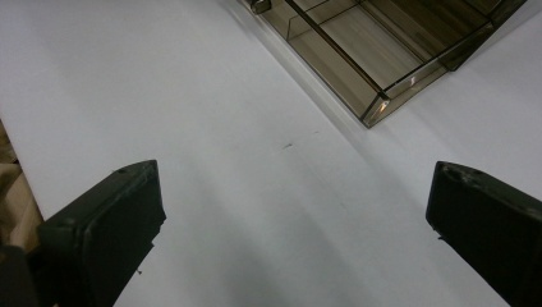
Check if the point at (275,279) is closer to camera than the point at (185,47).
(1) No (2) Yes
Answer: 2
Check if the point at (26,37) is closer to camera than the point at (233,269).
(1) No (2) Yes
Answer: 1
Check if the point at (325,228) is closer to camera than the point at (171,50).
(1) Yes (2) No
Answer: 1
